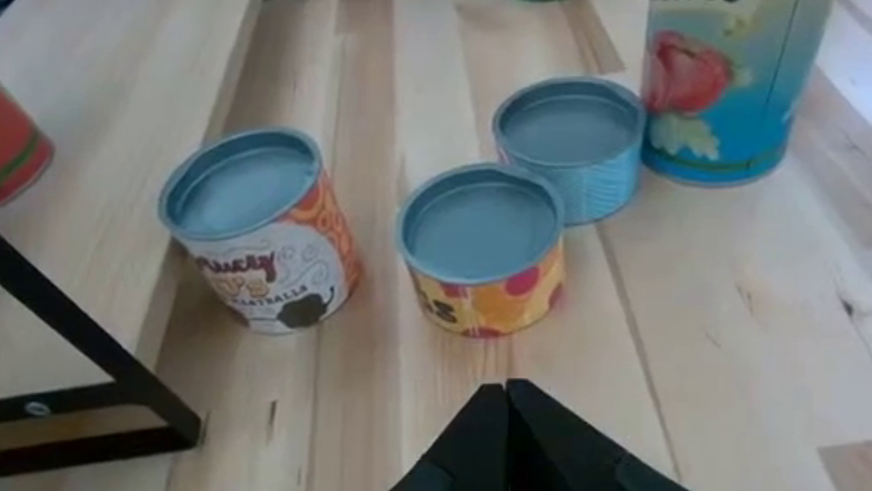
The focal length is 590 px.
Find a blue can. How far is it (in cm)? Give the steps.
Location: (569, 124)
Edges: (529, 87), (633, 192)
Apparent span = sqrt((633 - 529)^2 + (192 - 87)^2) = 148 px
Real span ≈ 6.8 cm
Distance = focal length * real span / apparent span = 590 * 6.8 / 148 = 27.1 cm
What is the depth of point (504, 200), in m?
0.24
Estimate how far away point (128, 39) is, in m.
0.35
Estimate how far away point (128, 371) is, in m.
0.19
